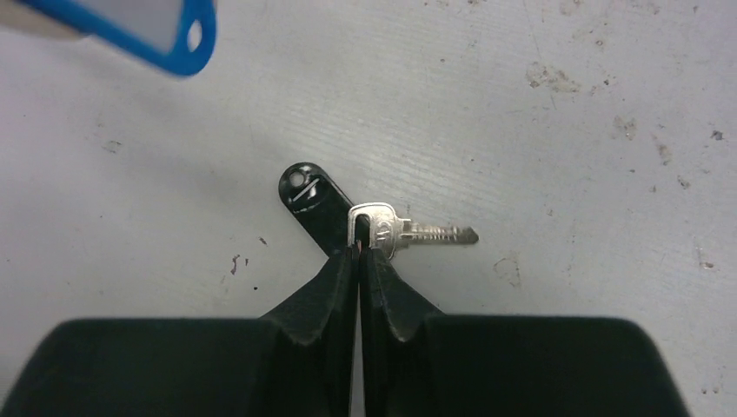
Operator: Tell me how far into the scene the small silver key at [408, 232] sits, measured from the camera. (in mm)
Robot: 155 mm from the camera.
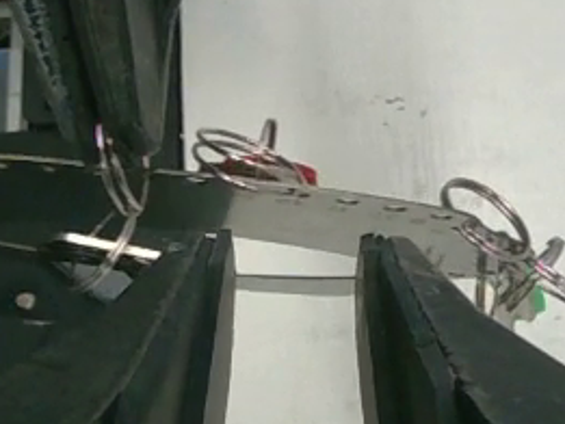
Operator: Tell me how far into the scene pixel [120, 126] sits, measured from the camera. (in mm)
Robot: 154 mm from the camera.
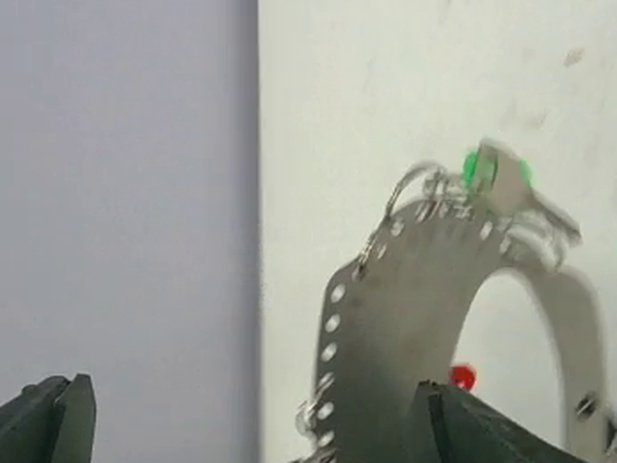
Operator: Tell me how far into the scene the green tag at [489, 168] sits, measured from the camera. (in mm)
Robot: 266 mm from the camera.
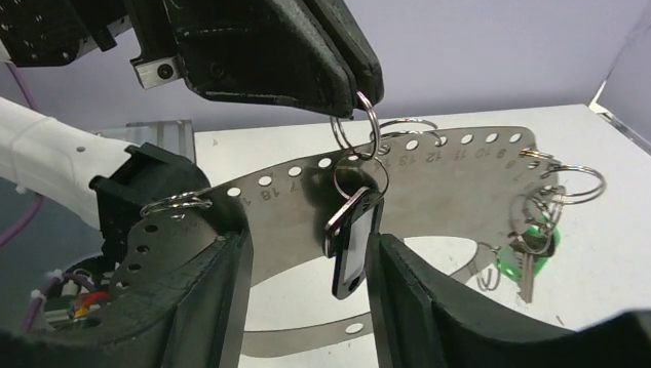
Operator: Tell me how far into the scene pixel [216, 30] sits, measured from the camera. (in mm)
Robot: 153 mm from the camera.
